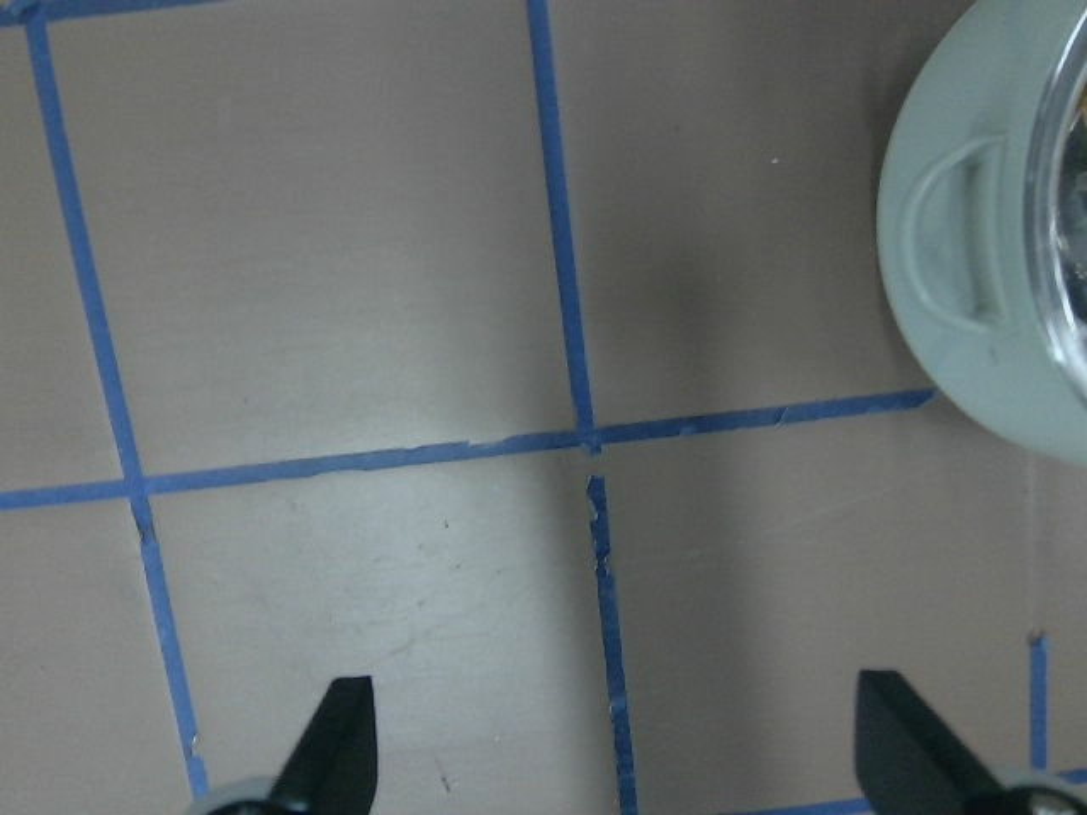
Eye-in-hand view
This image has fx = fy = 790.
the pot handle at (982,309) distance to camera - 32.9 cm
